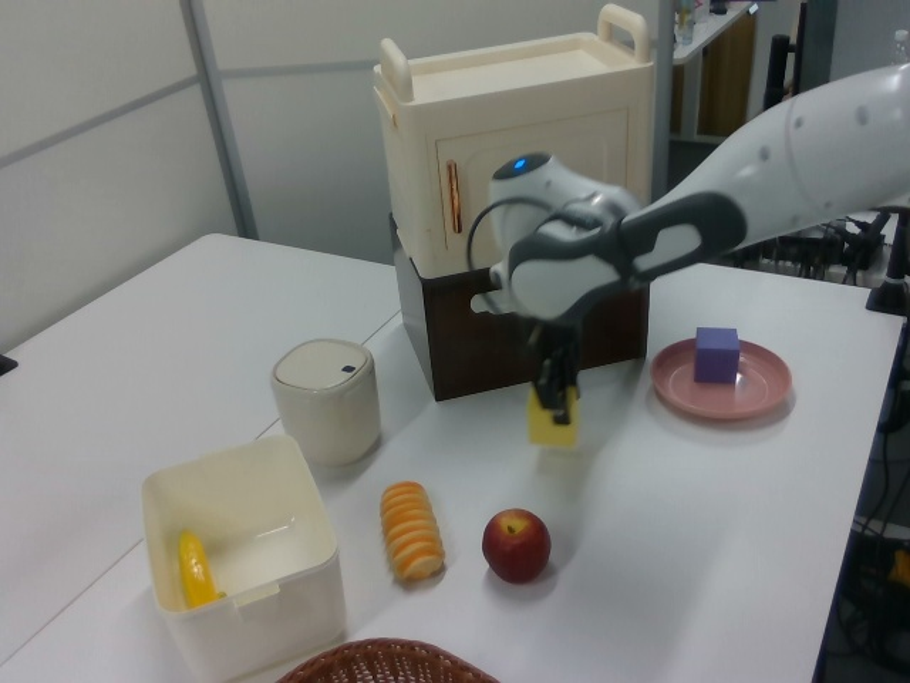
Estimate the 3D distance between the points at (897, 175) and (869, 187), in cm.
2.2
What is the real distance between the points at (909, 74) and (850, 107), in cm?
4.4
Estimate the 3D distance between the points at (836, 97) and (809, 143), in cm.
3.9
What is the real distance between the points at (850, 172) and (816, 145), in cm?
3.3
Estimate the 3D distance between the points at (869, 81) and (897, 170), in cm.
7.1
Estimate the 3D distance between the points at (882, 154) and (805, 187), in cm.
6.3
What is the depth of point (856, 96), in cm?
66.4
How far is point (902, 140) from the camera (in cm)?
64.2
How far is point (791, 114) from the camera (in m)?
0.705
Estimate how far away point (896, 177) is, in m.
0.662
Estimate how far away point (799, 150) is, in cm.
69.2
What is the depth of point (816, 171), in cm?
68.8
